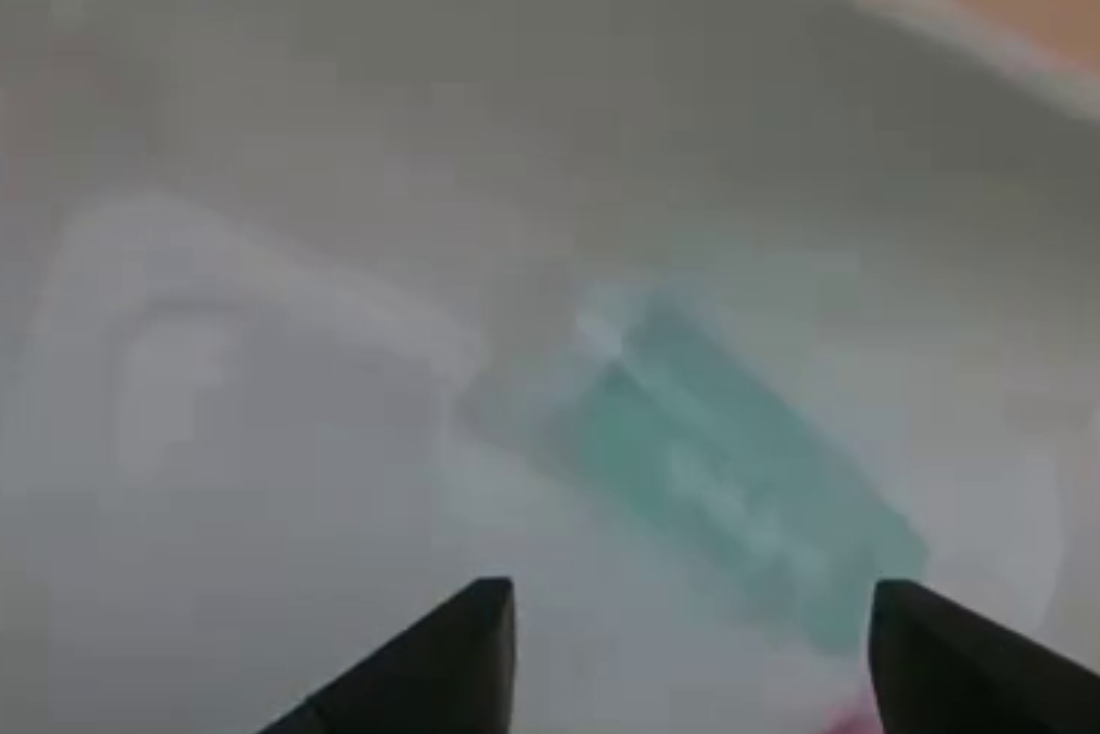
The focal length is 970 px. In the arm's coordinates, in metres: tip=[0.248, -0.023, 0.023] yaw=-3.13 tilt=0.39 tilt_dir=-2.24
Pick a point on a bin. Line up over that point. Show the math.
Bin: at (269, 96)
Spot straight below the gripper: (626, 553)
Offset right in the picture ≈ -0.050 m
Offset up in the picture ≈ 0.064 m
Picture right, in the arm's axes = (cos(yaw), sin(yaw)) = (cos(-3.13), sin(-3.13)) = (-1.000, -0.012)
Picture up, in the arm's axes = (-sin(yaw), cos(yaw)) = (0.012, -1.000)
Move = offset right · picture right + offset up · picture up = -0.050 · (-1.000, -0.012) + 0.064 · (0.012, -1.000) = (0.051, -0.063) m
Goal = tip + move = (0.248, -0.023) + (0.051, -0.063) = (0.299, -0.086) m
Length of the move = √(0.051² + (-0.063)²) = 0.081 m
Lined up before the move (within 0.02 m)? 0.081 ≥ 0.02, so no
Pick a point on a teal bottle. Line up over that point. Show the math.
Teal bottle: at (712, 468)
Spot straight below the gripper: (626, 553)
Offset right in the picture ≈ 0.014 m
Offset up in the picture ≈ 0.013 m
Picture right, in the arm's axes = (cos(yaw), sin(yaw)) = (cos(-3.13), sin(-3.13)) = (-1.000, -0.012)
Picture up, in the arm's axes = (-sin(yaw), cos(yaw)) = (0.012, -1.000)
Move = offset right · picture right + offset up · picture up = 0.014 · (-1.000, -0.012) + 0.013 · (0.012, -1.000) = (-0.014, -0.013) m
Goal = tip + move = (0.248, -0.023) + (-0.014, -0.013) = (0.234, -0.036) m
Length of the move = √((-0.014)² + (-0.013)²) = 0.019 m
Lined up before the move (within 0.02 m)? 0.019 < 0.02, so yes
